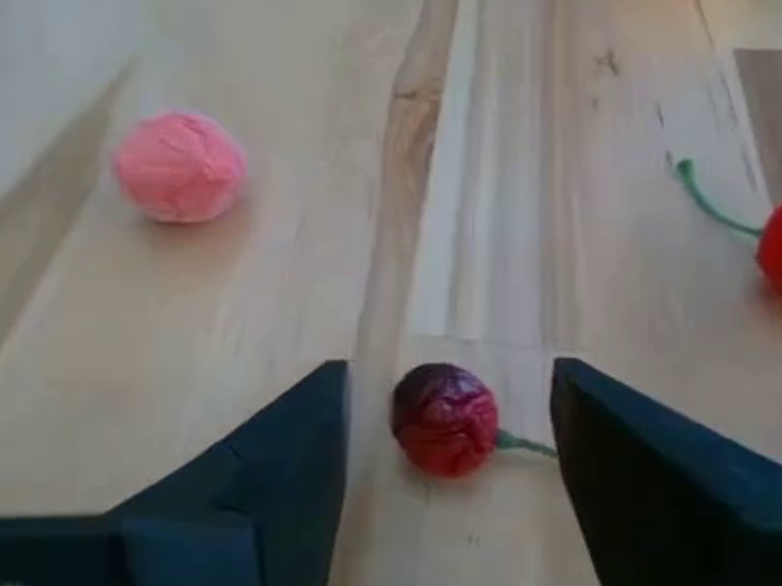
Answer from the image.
Q: If a marble started at the pink ball and rolled straight toward the right edge of the photo, would it cross the photo's centre line?
A: yes
Q: If I crop the image to keep only what lies left of the gripper, will the pink ball still be in the crop?
A: yes
Q: Taking the top-left corner as the origin, which would have the minimum y pixel coordinate, the dark red berry or the pink ball?
A: the pink ball
